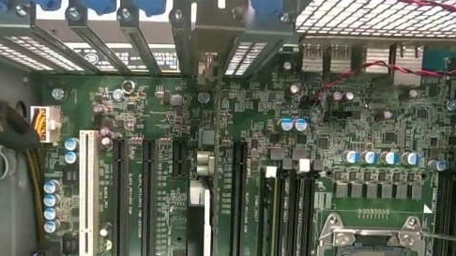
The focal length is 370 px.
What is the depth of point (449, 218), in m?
0.255
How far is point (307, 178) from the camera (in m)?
0.245
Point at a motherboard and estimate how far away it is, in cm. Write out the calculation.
Position in the image: (319, 187)
Endpoints: (45, 204), (435, 214)
Span in the image = √((435 − 45)² + (214 − 204)²) = 390 px
True span ≈ 27.0 cm
Distance = focal length × true span / span in the image = 370 × 27.0 / 390 = 25.6 cm
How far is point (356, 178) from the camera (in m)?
0.254
